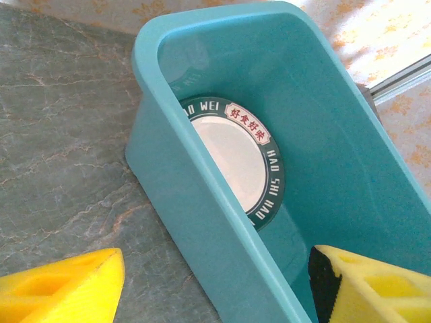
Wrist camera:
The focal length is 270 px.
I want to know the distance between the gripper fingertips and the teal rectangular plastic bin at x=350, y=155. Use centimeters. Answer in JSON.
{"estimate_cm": 27.6}
